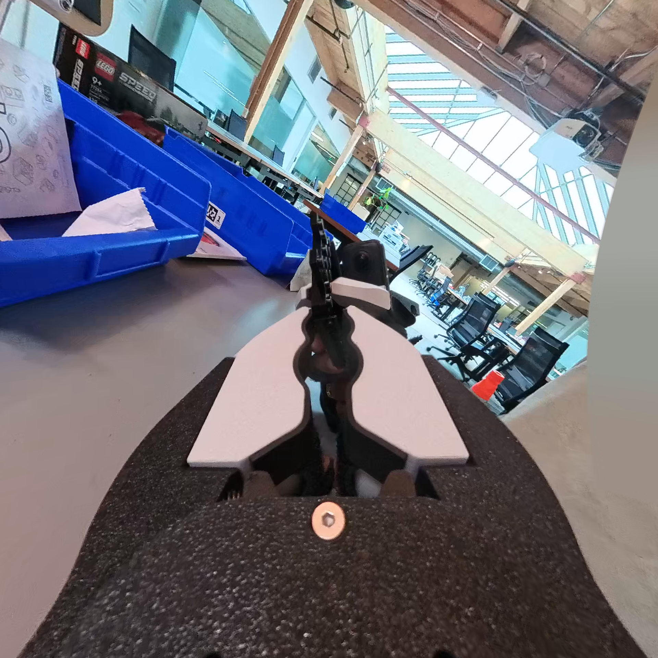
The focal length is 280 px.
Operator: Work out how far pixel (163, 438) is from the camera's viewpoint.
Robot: Approximately 2.7 inches
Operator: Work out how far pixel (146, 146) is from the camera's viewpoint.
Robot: Approximately 11.0 inches
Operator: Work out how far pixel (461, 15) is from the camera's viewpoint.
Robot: Approximately 117.7 inches
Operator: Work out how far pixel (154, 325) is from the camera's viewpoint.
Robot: Approximately 9.0 inches
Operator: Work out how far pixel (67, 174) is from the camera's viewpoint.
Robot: Approximately 10.3 inches
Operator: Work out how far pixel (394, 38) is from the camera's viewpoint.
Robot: Approximately 169.6 inches
